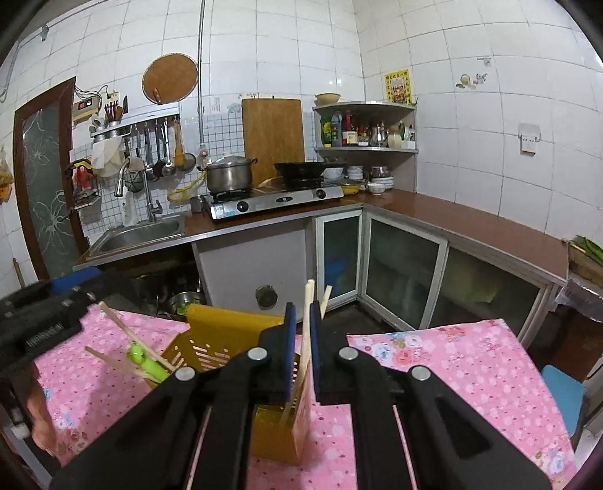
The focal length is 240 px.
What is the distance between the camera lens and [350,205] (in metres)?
1.24

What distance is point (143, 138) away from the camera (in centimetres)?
106.9

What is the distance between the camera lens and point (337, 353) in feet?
0.25

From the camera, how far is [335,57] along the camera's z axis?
1463 millimetres

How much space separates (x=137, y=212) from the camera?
1206 millimetres

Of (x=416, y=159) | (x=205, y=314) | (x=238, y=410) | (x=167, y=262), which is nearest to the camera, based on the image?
(x=238, y=410)

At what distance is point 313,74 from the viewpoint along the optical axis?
4.757ft

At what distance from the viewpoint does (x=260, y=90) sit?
133.2 centimetres

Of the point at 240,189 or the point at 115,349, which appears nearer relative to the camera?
the point at 115,349

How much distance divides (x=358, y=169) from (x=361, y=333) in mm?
1159

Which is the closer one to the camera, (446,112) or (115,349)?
(115,349)

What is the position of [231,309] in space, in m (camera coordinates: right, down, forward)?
(-0.369, 0.340, 1.176)

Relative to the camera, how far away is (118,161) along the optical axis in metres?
0.97

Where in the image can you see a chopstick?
(308, 321)

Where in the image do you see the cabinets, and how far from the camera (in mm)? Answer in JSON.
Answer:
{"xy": [399, 271], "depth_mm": 1175}

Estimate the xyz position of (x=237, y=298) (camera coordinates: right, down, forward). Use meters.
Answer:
(-0.334, 0.278, 1.176)

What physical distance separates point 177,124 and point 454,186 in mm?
1770

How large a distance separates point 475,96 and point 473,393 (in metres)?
1.50

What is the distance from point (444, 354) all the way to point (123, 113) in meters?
1.77
